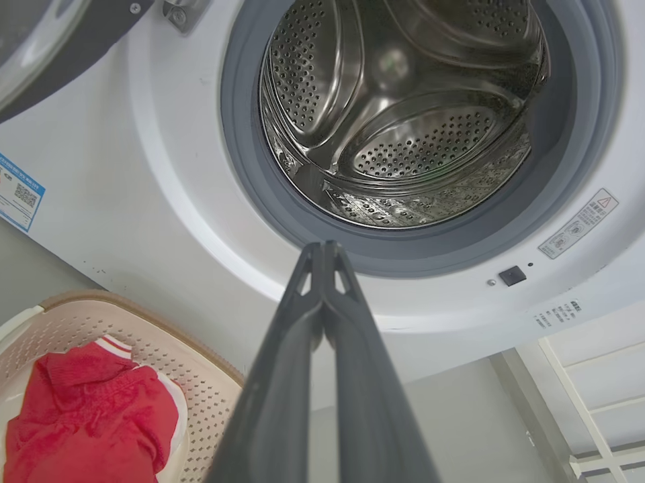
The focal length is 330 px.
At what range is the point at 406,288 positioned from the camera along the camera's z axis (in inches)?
16.37

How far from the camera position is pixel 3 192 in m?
0.41

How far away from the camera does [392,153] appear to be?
71.7cm

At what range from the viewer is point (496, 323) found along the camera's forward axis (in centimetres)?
39.4

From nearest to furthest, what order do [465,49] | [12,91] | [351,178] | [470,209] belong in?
[12,91] → [470,209] → [465,49] → [351,178]

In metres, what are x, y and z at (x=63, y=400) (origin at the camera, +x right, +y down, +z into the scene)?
(-0.299, 0.184, 0.382)

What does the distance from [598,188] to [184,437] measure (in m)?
0.59

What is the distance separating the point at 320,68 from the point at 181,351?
549 mm

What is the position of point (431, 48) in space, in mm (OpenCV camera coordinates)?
(193, -345, 575)

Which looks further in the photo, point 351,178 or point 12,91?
point 351,178

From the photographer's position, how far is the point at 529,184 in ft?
1.09

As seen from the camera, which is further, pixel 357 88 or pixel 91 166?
pixel 357 88

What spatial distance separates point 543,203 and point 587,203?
41 millimetres

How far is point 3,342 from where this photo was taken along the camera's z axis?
0.29m

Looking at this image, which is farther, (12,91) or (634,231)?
(634,231)

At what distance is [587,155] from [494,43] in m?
0.38

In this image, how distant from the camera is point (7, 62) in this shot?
12.3 cm

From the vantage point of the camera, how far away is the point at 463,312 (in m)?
0.41

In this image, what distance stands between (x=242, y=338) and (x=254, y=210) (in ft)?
0.73

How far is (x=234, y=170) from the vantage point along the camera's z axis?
14.09 inches

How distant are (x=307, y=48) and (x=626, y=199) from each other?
556 mm

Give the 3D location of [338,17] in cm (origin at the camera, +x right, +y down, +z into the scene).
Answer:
(2.9, -39.8, 57.1)

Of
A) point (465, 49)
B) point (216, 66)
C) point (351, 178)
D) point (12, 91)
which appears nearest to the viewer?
point (12, 91)
